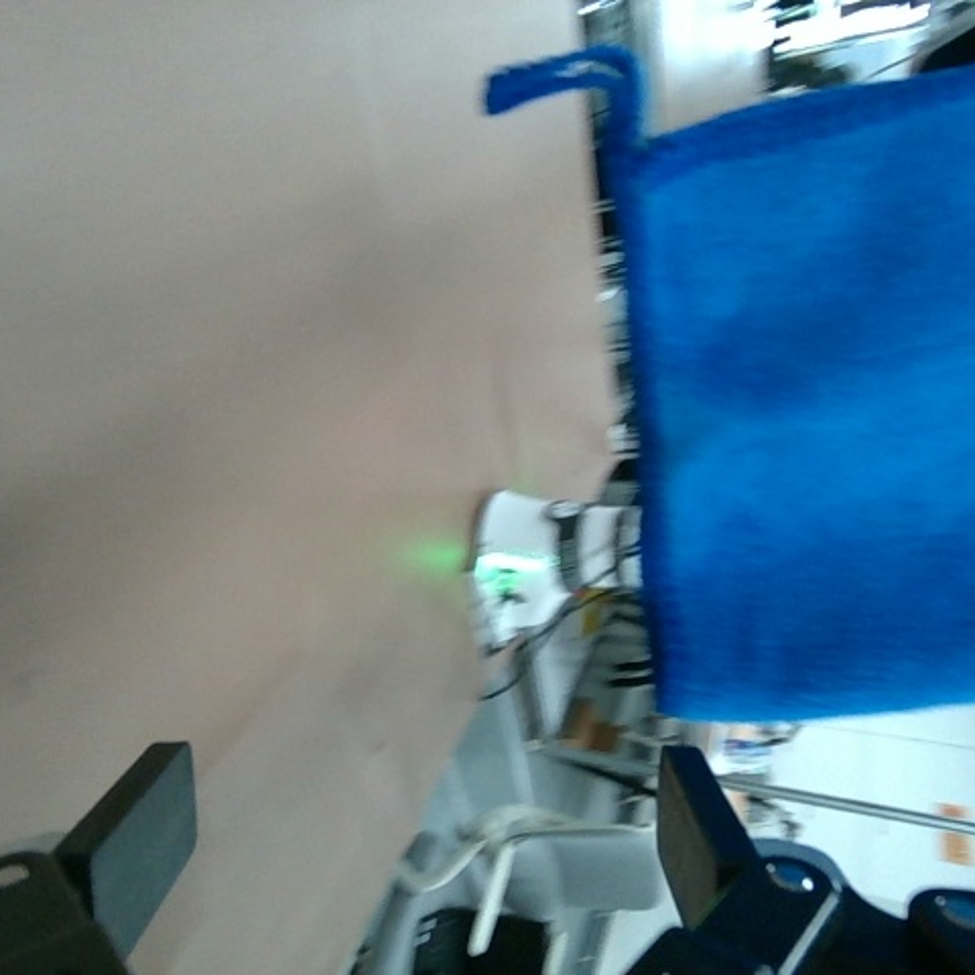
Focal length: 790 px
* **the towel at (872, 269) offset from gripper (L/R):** 108 mm to the right.
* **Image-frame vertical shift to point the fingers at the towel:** Up.
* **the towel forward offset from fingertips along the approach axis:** 40 mm.
